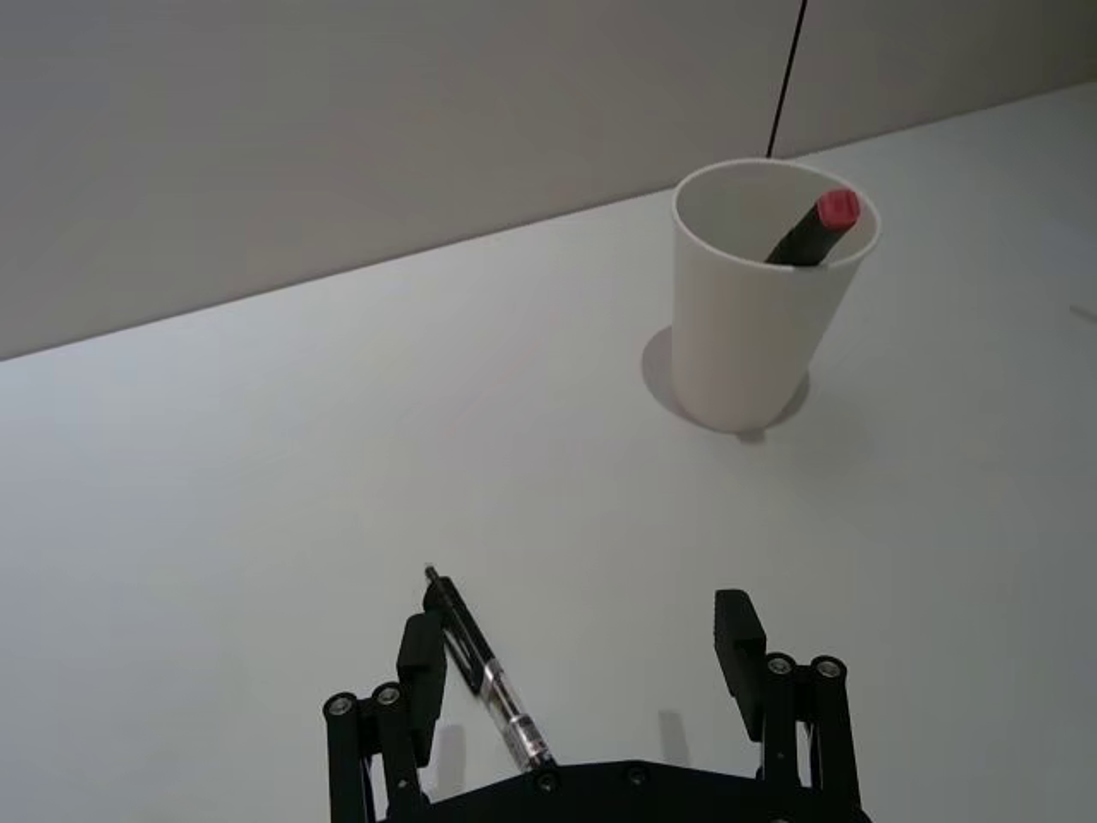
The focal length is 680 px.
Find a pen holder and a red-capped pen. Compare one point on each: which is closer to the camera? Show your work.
Pen holder: at (763, 292), depth ≈ 26.6 cm
Red-capped pen: at (818, 227), depth ≈ 23.5 cm
Comparison: 23.5 < 26.6
Closer to the camera: red-capped pen
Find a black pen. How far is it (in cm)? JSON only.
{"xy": [489, 696], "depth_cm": 25.5}
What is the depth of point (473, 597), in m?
0.286
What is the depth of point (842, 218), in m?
0.229
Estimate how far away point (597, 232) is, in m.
0.457
